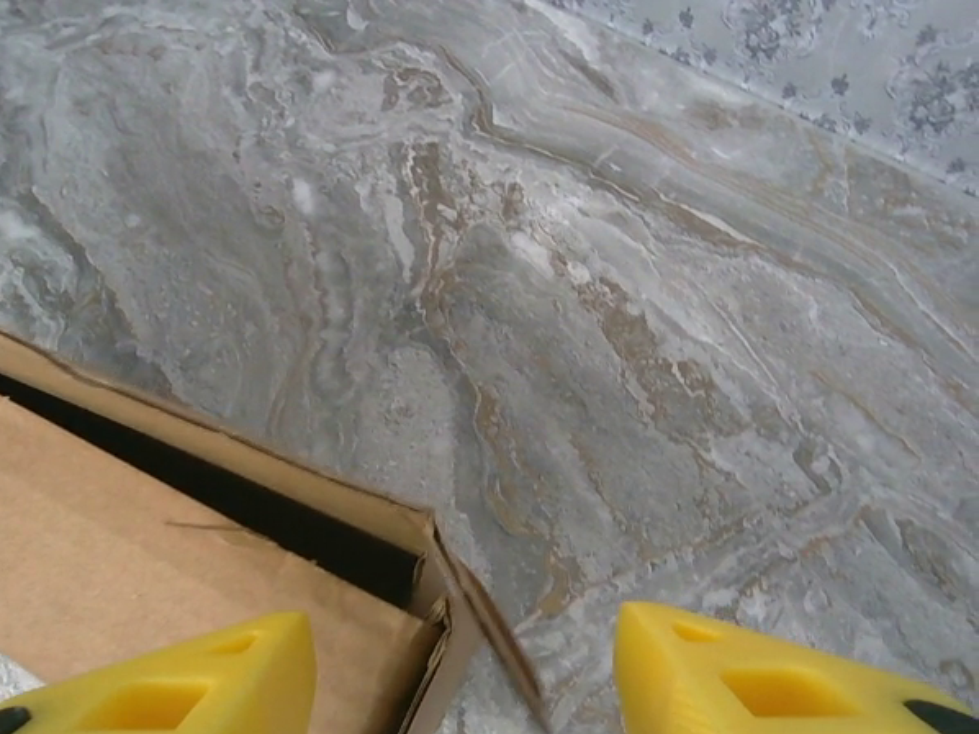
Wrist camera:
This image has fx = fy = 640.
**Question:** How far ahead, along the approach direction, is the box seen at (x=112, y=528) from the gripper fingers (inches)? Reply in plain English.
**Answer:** The fingertips would come level with the box seen at (x=112, y=528) after a forward move of 2.0 in.

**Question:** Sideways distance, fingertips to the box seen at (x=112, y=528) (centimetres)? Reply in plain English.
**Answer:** Laterally, the box seen at (x=112, y=528) lies away from the gripper tips by 8.0 cm to the left.

